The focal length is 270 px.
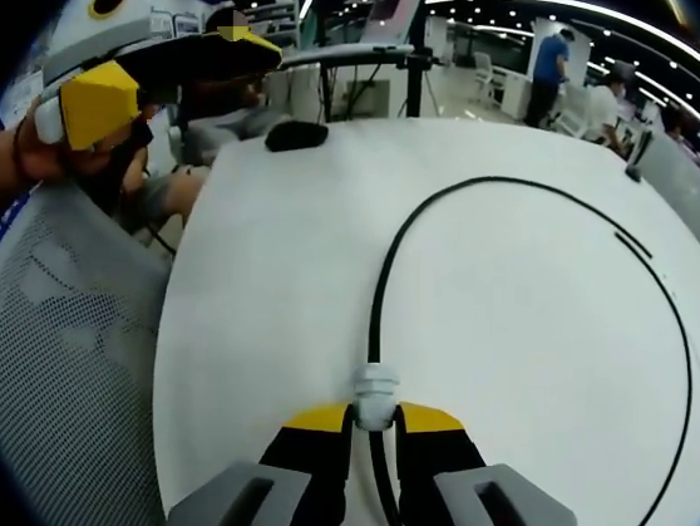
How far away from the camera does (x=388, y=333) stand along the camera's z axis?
17.2 centimetres

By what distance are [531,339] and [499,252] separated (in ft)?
0.290

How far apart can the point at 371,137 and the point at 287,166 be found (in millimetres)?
149

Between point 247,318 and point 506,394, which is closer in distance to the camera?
point 506,394

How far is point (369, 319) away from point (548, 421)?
14.8 centimetres

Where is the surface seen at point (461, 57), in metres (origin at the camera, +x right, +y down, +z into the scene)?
(2.140, -4.202, 3.819)

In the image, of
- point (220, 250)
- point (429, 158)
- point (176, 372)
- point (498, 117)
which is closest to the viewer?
point (176, 372)

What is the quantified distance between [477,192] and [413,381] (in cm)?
23.4

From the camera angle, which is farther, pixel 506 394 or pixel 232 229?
pixel 232 229

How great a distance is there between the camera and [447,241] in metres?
0.228

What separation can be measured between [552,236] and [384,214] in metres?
0.191

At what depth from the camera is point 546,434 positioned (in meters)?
0.108

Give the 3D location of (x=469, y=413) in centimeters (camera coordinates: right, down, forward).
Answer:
(7.1, 9.0, 13.0)

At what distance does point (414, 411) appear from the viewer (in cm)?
9.1

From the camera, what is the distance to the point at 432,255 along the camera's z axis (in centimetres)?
21.7

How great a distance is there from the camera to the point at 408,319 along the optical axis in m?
0.178

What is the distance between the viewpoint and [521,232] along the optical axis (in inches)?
9.24

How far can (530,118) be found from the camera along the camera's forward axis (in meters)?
2.592

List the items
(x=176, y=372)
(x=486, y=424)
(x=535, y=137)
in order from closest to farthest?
(x=486, y=424), (x=176, y=372), (x=535, y=137)

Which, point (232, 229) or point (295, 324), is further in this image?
point (232, 229)

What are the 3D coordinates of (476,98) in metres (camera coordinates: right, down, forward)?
(2.101, -2.862, 3.557)

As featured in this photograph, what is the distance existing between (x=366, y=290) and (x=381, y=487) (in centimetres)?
13.5

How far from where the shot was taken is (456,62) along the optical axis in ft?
12.973
